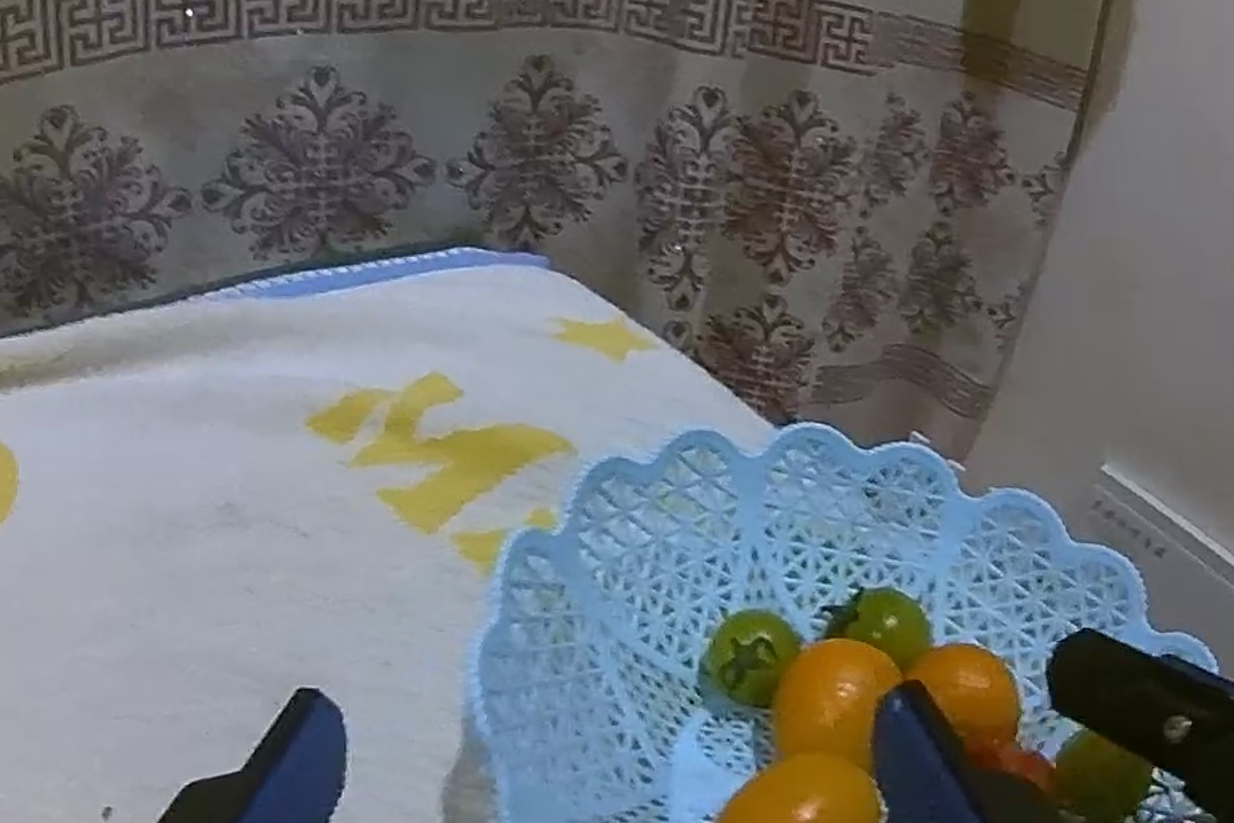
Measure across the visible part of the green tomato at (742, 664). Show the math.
Real size ≈ 2.6 cm
Edge pixels: (727, 694), (771, 613)
Size in pixels = √((771 − 727)² + (694 − 613)²) = 92 px
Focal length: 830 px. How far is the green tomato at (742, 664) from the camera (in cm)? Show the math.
Distance = focal length × real size / size in pixels = 830 × 2.6 / 92 = 23.5 cm
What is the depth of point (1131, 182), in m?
0.731
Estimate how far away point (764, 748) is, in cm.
22.0
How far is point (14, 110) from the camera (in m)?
0.315
